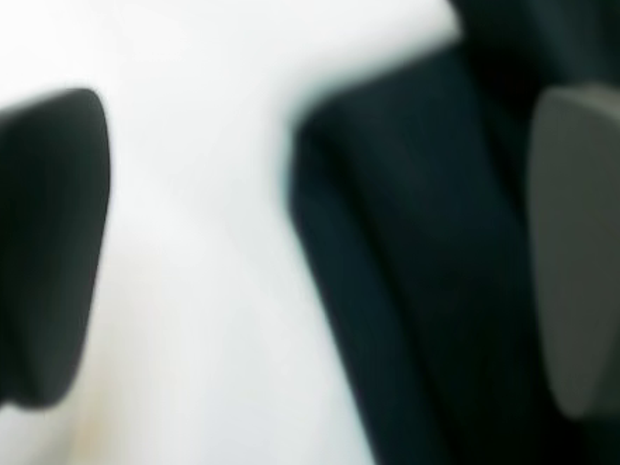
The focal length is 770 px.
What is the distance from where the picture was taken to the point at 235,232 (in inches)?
7.96

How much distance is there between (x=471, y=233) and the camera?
205 mm

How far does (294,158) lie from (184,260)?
41 mm

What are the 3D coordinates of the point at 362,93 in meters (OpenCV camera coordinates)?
(0.015, -0.040, 0.217)

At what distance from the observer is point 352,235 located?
0.20 m

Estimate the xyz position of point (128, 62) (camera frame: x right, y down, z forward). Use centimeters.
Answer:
(-4.6, -4.4, 19.4)

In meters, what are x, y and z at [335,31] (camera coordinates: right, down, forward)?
(0.007, -0.059, 0.220)

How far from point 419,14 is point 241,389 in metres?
0.12

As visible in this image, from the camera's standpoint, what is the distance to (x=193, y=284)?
196mm

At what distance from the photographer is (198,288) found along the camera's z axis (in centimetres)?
19.7

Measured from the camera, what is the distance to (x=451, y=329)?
20.1cm

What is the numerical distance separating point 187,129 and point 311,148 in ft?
0.11

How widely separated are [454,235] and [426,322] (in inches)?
0.96

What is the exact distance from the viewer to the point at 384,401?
0.20 meters

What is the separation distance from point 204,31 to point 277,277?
0.07 meters

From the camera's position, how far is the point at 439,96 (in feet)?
0.72

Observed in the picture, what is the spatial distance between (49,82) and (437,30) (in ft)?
0.38

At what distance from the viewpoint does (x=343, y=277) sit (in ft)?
0.66
